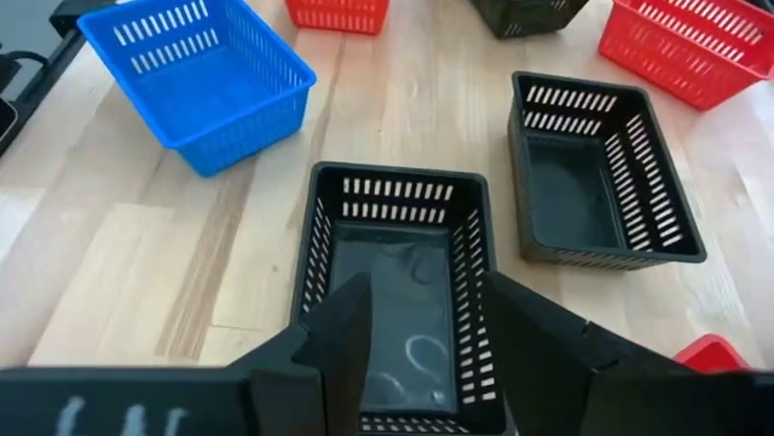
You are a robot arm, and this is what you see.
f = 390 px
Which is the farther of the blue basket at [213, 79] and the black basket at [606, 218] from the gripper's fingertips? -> The blue basket.
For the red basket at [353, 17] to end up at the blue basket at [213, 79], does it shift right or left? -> Left.
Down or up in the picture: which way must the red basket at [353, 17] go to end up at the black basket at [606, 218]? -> Down.
